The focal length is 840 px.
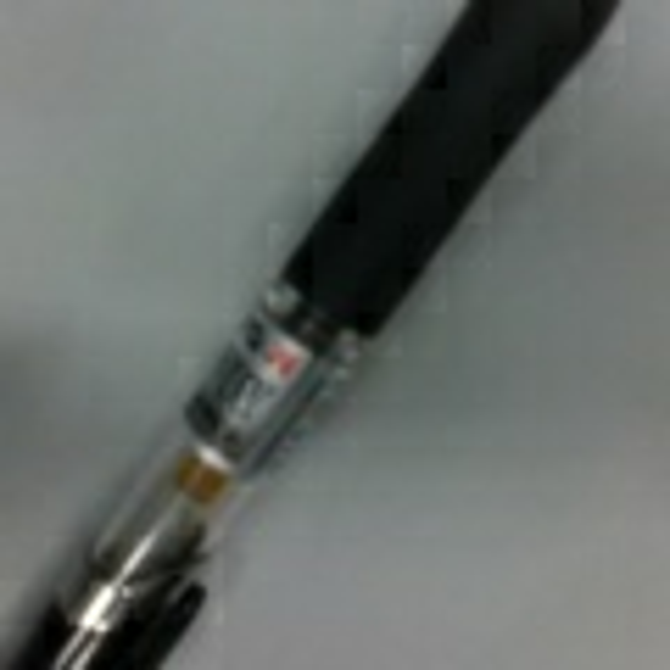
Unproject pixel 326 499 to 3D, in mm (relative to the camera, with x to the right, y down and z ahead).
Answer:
(-4, 16, 98)

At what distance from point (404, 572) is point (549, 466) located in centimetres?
2.1

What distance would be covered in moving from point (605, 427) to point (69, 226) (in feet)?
0.204

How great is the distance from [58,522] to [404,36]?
66 millimetres

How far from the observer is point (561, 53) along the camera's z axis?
0.247ft

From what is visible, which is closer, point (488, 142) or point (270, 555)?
point (488, 142)

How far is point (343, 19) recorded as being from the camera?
8.3cm

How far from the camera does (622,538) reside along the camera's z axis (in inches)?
3.91

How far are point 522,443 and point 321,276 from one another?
0.032 m

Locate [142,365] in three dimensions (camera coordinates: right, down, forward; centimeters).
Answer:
(-2.4, 0.0, 9.3)

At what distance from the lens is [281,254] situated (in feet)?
0.294

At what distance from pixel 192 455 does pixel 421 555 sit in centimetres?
3.2

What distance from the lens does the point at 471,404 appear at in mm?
95

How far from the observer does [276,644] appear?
0.340ft

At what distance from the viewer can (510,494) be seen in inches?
3.85

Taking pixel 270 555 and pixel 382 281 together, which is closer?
pixel 382 281

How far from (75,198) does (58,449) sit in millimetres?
28

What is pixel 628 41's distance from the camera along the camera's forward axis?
0.278 feet

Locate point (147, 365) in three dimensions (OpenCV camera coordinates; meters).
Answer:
(-0.024, 0.000, 0.093)

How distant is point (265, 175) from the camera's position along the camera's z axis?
87 millimetres
